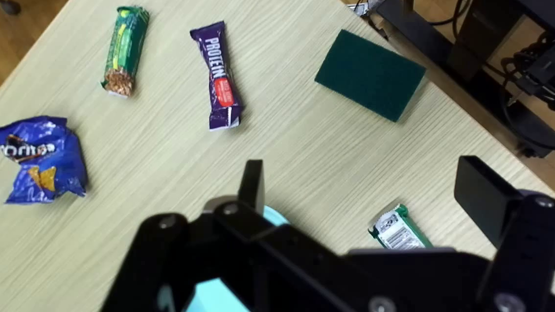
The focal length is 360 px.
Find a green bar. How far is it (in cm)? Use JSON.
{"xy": [126, 50], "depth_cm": 50.8}
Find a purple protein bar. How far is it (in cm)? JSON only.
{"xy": [219, 77], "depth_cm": 45.3}
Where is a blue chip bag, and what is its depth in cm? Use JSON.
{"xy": [42, 160], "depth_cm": 51.1}
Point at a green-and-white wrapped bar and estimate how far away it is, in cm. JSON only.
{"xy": [400, 230], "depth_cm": 38.1}
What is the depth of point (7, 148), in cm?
51.2
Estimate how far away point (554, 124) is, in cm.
92.8
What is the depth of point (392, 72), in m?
0.40
